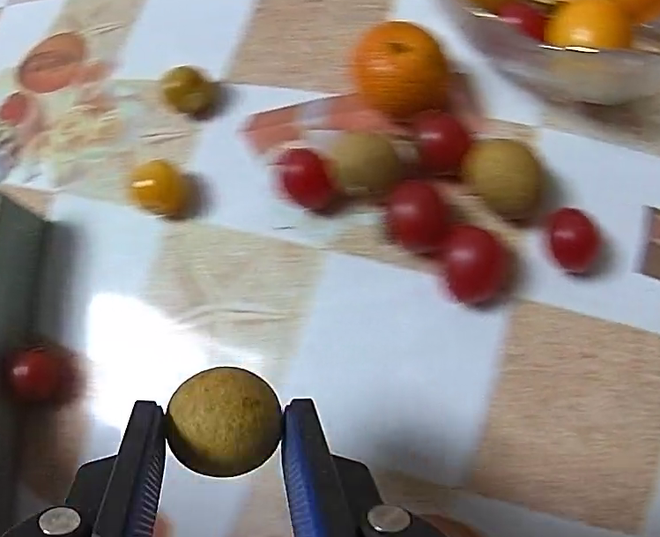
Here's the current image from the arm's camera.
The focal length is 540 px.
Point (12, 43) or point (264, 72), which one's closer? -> Point (264, 72).
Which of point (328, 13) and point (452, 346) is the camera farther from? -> Point (328, 13).
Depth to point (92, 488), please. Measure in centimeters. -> Approximately 8.0 cm.
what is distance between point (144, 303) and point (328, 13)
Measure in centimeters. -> Approximately 14.8 cm.
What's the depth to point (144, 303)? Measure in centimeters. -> Approximately 19.9 cm.
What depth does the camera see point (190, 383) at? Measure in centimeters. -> Approximately 11.5 cm.
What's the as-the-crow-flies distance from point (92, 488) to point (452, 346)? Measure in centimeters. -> Approximately 12.1 cm.
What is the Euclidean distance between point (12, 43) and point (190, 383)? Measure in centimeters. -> Approximately 28.1 cm.
